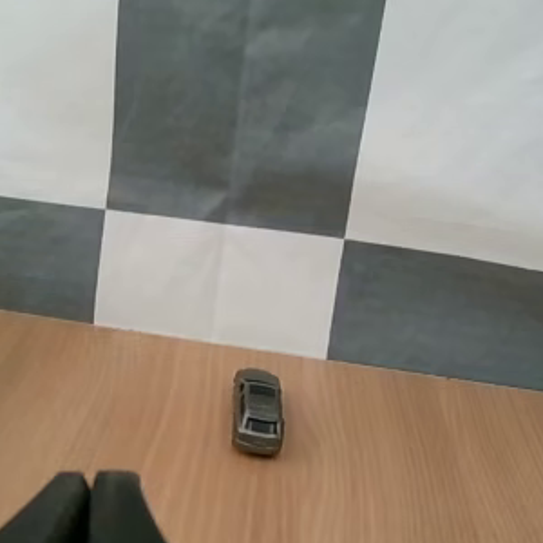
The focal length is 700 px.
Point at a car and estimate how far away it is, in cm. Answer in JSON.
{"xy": [256, 428], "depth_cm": 36.1}
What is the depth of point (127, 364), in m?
0.436
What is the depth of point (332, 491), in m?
0.348
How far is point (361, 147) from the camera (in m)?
0.422
